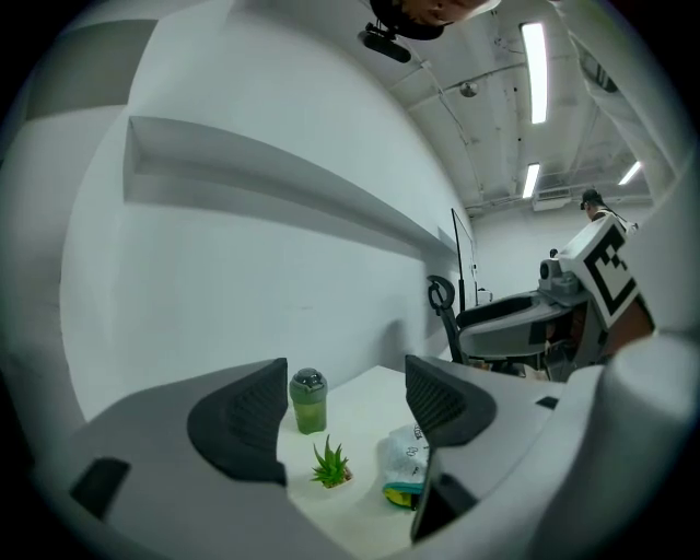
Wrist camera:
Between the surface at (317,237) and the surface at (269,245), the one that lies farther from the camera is the surface at (317,237).
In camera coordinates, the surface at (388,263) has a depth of 91.8 centimeters.
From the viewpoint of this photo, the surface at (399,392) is 46.0 centimeters away.
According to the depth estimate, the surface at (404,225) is 91.8 centimeters from the camera.
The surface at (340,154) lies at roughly 50.1 centimeters from the camera.
